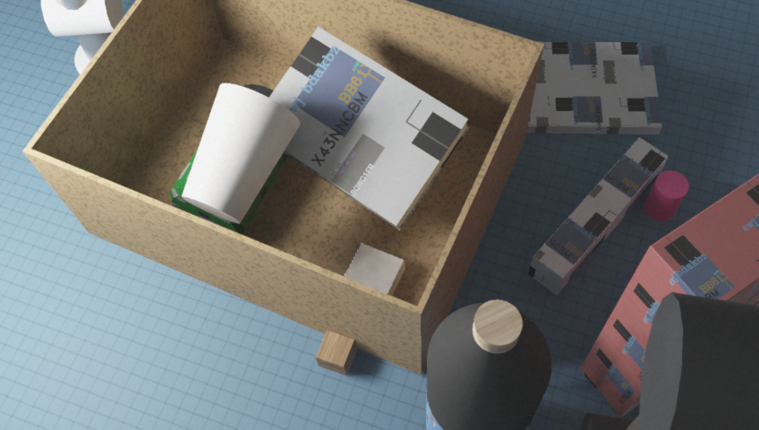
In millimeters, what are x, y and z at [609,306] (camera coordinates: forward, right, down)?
(843, 236, 94)

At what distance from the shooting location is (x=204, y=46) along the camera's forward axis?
0.990m

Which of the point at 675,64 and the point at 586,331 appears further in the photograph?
the point at 675,64

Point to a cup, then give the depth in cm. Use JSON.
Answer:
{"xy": [238, 151], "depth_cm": 74.0}

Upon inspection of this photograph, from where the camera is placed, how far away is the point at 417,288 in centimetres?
85.9

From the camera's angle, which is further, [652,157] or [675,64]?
[675,64]

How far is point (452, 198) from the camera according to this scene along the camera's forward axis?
35.69 inches

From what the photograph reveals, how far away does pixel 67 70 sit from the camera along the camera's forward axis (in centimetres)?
101.8

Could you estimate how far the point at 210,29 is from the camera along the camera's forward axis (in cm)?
98.9

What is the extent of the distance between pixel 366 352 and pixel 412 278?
93 mm

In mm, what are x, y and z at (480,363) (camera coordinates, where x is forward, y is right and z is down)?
(536, 65, 96)

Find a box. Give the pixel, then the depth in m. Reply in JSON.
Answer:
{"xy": [597, 216], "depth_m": 0.841}

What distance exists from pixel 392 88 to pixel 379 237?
0.169 metres

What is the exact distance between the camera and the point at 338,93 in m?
0.818

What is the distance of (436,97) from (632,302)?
38.4cm

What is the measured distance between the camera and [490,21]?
40.29 inches

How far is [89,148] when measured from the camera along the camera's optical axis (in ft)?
2.780

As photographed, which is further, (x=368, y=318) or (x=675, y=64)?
(x=675, y=64)

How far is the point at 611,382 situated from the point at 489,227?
21.6 cm
